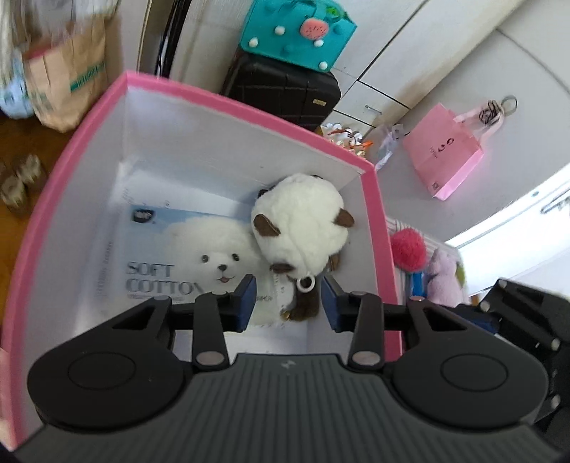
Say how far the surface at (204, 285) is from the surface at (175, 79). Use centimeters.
95.9

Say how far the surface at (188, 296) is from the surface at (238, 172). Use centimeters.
10.8

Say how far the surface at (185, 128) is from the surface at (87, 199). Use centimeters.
8.7

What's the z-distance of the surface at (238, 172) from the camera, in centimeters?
21.7

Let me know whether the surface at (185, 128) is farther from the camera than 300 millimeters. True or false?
False

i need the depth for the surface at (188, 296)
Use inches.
7.0

